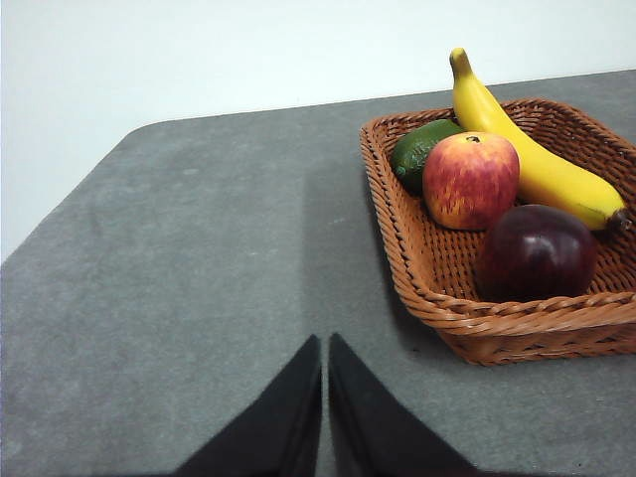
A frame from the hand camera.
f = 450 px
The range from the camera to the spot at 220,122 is 68.0cm.
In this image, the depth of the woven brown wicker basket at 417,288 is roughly 22.5cm.
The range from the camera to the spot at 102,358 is 28.7cm.
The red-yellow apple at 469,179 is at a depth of 31.2cm.
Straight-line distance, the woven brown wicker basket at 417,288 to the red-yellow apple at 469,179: 12.2cm.
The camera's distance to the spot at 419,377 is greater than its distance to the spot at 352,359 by 14.6cm.
